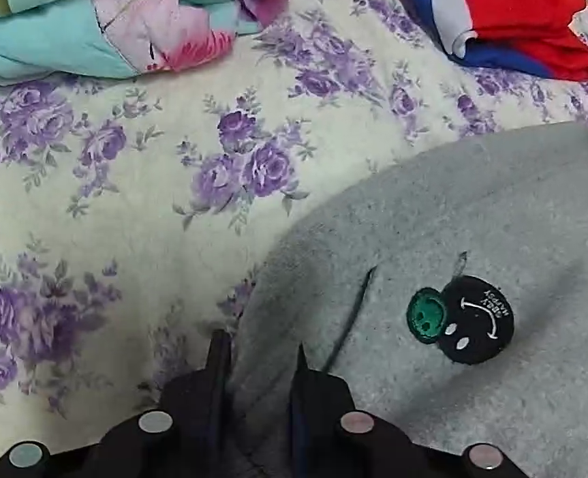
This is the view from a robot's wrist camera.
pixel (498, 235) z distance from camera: 16.8 centimeters
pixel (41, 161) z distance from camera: 14.4 centimeters
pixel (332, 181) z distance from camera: 17.1 centimeters
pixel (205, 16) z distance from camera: 16.0 centimeters
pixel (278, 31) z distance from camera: 19.7 centimeters
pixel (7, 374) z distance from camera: 11.3 centimeters
